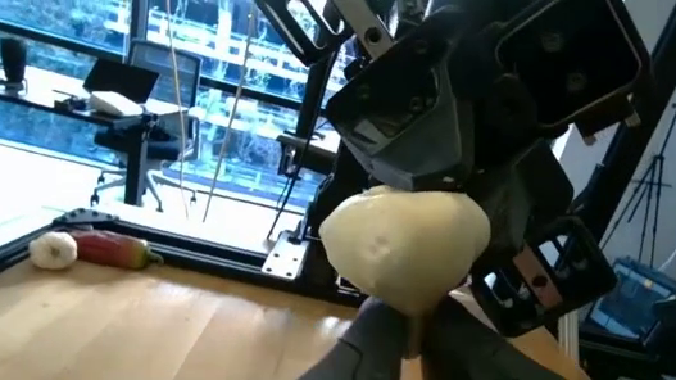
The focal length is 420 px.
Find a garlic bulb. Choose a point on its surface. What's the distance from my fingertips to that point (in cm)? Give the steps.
Where the fingertips would meet: at (411, 308), depth ≈ 11.0 cm
Garlic bulb: at (51, 248), depth ≈ 49.2 cm
Forward = object depth - fingertip depth = 49.2 - 11.0 = 38.2 cm
Right of the fingertips ≈ -39.5 cm
Down from the fingertips ≈ -0.3 cm
Straight-line distance = √(forward² + right² + down²) = √(38.2² + (-39.5)² + (-0.3)²) = 55.0 cm
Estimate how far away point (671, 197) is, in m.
3.131
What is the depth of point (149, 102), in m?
2.049
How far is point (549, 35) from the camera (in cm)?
15.7
